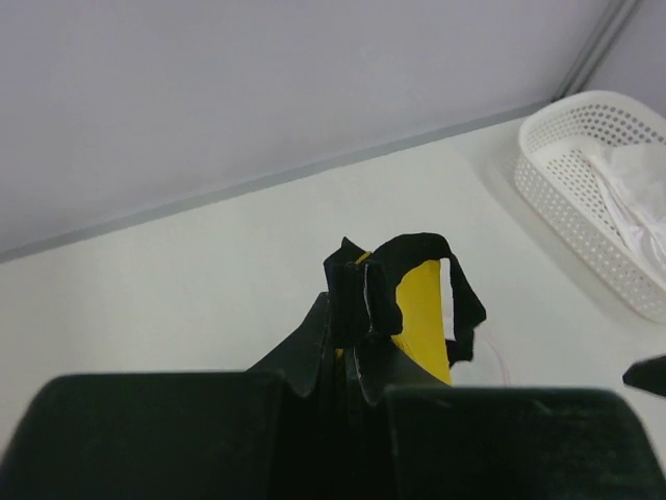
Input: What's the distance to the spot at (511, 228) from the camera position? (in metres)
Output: about 0.59 metres
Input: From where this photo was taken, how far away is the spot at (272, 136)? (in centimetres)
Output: about 58 centimetres
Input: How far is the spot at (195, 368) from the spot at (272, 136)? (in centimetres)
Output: about 32 centimetres
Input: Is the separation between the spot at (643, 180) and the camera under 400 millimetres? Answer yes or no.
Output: no
